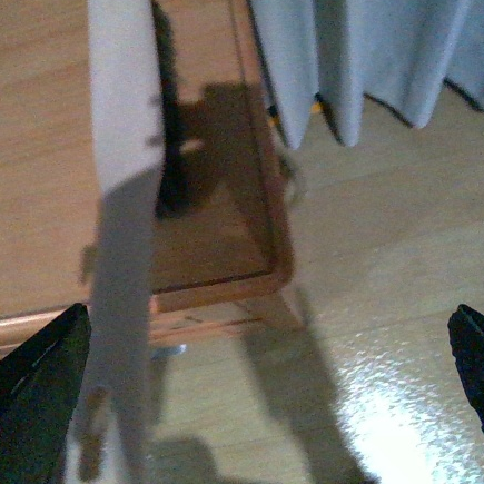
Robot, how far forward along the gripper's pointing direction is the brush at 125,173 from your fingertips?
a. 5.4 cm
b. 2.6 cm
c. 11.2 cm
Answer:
c
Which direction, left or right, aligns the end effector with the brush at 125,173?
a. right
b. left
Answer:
b
